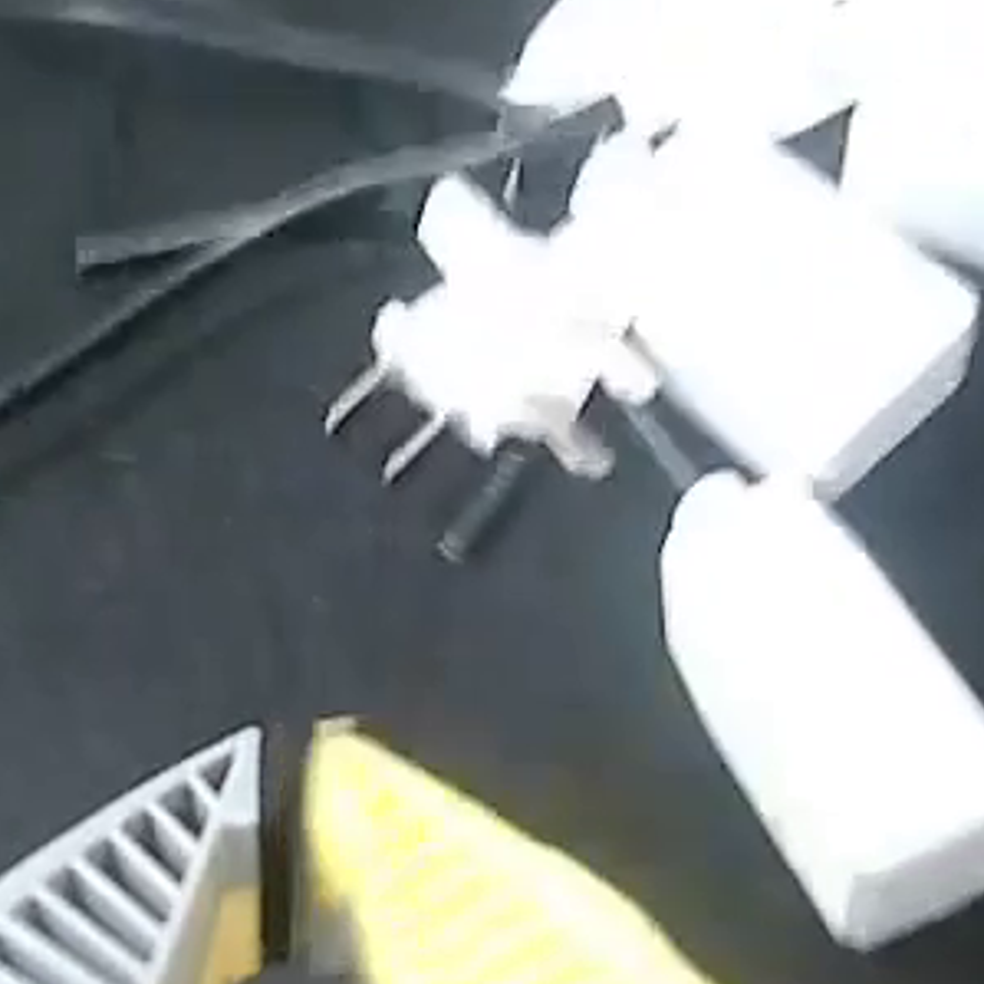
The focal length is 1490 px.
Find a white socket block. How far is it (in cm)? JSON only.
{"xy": [877, 768], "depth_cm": 15.7}
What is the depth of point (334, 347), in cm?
22.7
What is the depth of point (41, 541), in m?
0.229
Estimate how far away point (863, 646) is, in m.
0.162
